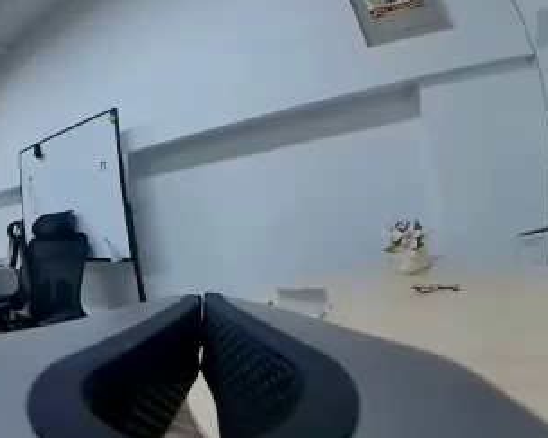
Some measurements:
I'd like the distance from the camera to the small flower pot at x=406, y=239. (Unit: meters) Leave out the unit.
0.88
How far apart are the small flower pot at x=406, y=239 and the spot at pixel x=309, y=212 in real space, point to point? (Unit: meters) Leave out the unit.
0.61
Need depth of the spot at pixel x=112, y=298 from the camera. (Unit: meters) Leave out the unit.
1.81
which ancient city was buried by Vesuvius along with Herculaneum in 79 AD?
Pompeii
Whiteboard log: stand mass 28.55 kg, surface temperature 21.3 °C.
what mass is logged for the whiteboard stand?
28.55 kg
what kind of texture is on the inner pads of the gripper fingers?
Dark textured grid pattern
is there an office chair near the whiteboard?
Yes, a dark office chair is in front of the whiteboard.
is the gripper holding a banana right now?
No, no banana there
